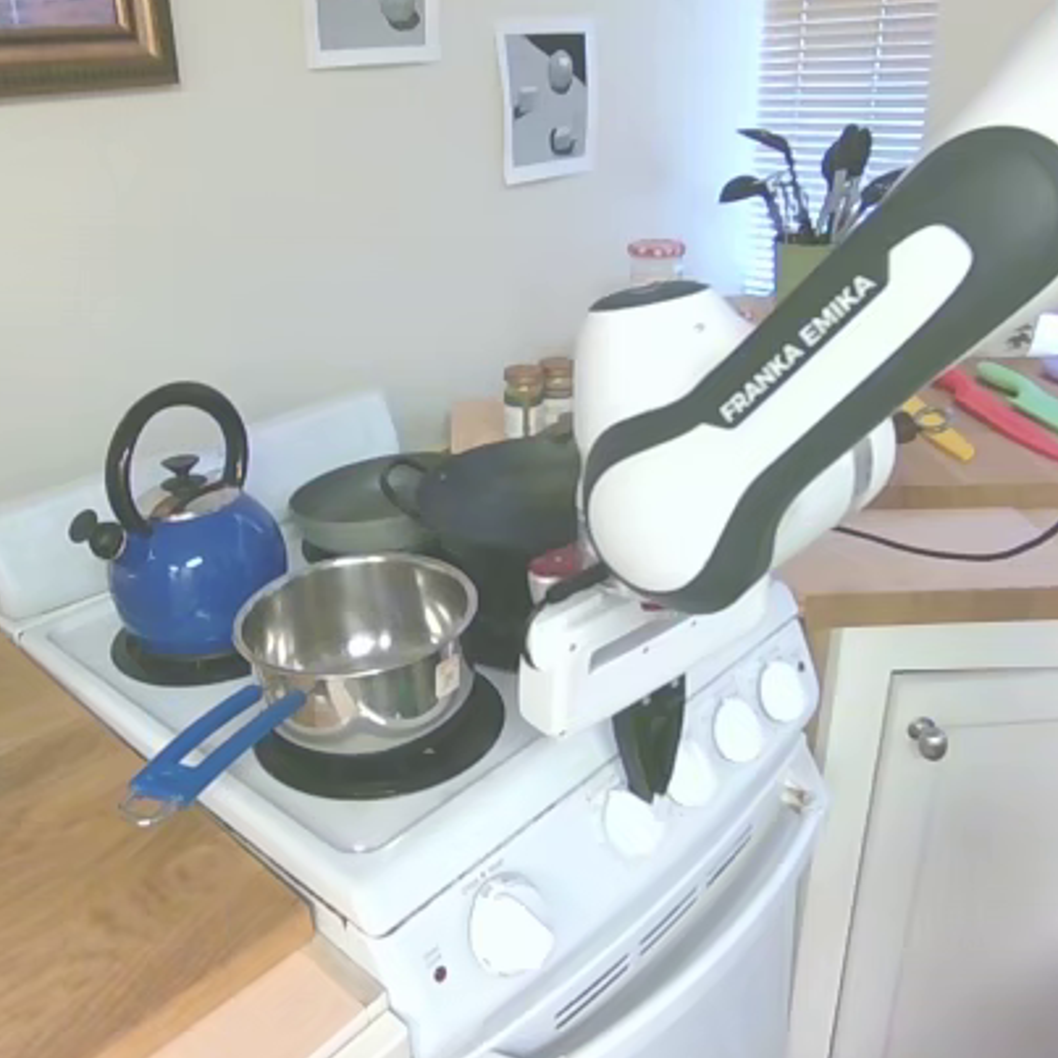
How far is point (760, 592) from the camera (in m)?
0.689
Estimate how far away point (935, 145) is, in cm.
37.9
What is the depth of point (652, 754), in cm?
68.0
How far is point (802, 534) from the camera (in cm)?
47.9
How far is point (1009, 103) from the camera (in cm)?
36.0
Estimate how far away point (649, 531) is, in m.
0.465
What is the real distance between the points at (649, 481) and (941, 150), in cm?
17.1
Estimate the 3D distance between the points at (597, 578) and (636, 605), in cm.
3.1
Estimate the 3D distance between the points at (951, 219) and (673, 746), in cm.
42.6
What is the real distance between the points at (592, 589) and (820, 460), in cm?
21.7
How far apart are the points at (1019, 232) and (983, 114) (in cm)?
4.9
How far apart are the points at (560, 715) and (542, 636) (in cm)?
4.9
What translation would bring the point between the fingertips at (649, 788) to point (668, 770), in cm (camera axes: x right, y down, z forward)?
0.9, -1.6, -1.2
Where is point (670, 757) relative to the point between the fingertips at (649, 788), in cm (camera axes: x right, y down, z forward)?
1.1, -2.5, -1.4
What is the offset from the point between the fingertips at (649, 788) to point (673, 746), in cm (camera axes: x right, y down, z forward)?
1.2, -3.3, -1.6
